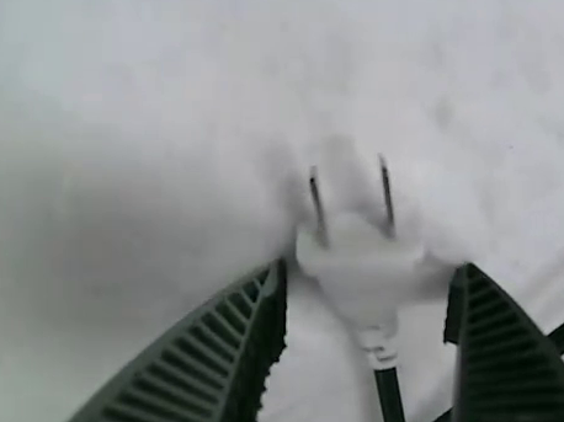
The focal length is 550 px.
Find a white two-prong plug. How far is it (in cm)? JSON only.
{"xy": [363, 265], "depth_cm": 12.2}
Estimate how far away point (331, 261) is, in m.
0.121
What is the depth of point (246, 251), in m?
0.124
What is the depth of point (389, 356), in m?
0.135
